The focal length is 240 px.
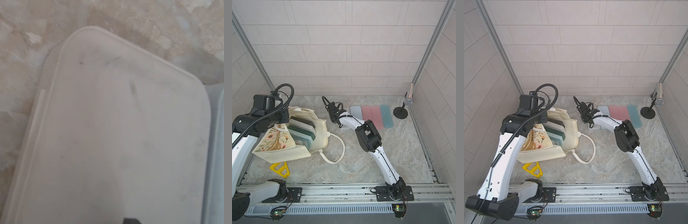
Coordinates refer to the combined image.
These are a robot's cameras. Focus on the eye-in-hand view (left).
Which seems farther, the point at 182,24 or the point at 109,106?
the point at 182,24

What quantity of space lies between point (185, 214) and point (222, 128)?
0.164 ft

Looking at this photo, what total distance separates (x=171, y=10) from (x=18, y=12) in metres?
0.109

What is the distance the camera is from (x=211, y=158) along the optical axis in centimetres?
14.2

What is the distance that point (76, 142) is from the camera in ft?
0.326

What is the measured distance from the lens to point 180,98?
0.131m

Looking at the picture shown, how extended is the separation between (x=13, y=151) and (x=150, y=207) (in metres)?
0.066

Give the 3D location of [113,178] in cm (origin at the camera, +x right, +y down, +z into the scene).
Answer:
(-0.1, 2.5, 10.7)

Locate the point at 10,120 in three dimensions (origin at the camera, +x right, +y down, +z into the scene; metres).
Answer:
(-0.050, 0.004, 0.113)

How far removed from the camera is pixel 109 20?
15.1 cm

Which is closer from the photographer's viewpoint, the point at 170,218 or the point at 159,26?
the point at 170,218

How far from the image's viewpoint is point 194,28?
19.0cm

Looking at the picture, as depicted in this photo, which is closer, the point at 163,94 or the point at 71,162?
the point at 71,162

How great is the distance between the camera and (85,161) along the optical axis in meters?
0.101

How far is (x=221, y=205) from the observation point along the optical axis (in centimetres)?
14.4

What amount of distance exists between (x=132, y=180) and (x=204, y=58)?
117mm

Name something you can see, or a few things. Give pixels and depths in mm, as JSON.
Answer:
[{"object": "cream pencil case", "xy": [114, 142], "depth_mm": 108}]

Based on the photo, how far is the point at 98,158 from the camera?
0.104 meters
